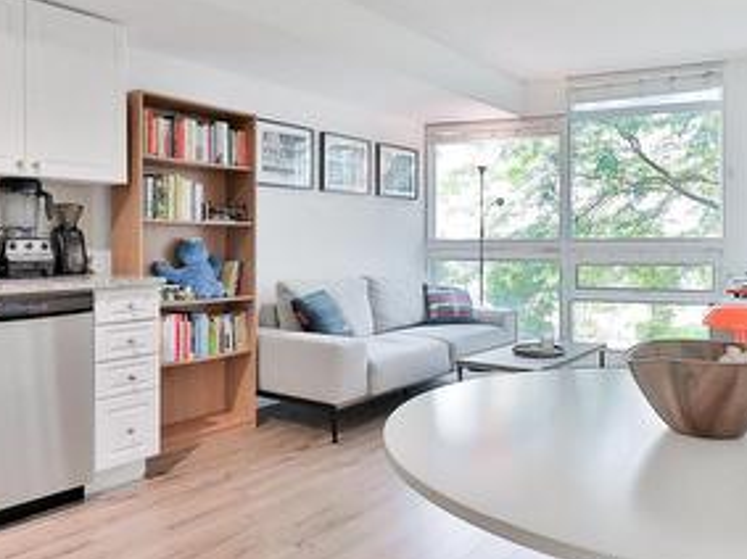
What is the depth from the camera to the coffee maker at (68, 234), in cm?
321.7
